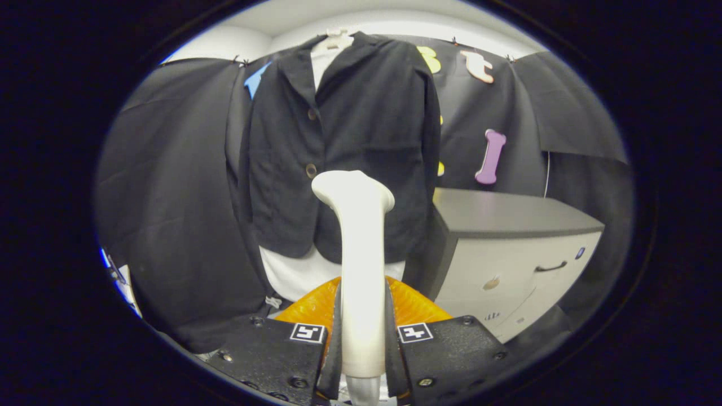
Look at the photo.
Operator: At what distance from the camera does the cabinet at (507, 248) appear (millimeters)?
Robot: 213 millimeters.
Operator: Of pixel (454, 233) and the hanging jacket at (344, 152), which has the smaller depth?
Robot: Pixel (454, 233).
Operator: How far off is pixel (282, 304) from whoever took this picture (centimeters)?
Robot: 126.4 centimeters.
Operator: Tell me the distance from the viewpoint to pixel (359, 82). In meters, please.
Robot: 0.267 meters.
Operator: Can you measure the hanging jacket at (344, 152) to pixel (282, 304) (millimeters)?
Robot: 1635 millimeters.
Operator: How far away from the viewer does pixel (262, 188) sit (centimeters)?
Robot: 32.6 centimeters.
